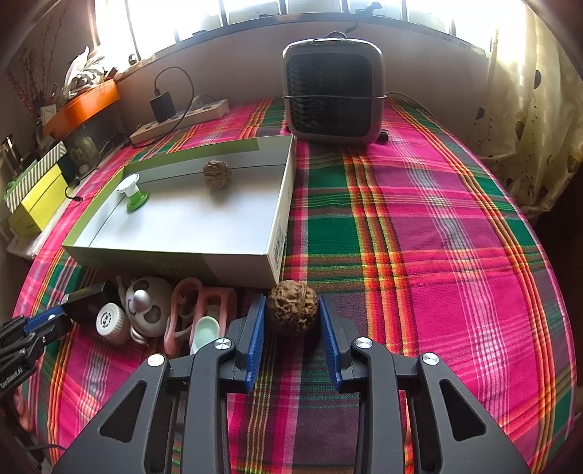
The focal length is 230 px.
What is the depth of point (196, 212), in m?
0.196
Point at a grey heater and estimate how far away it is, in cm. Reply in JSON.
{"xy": [333, 93], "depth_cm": 19.7}
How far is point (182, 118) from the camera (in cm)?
36.9
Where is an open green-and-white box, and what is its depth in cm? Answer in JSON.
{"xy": [233, 257], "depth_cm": 11.5}
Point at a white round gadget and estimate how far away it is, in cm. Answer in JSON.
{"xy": [148, 305], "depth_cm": 11.6}
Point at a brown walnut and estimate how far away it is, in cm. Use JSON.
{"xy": [292, 307], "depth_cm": 10.7}
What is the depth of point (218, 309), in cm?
11.4
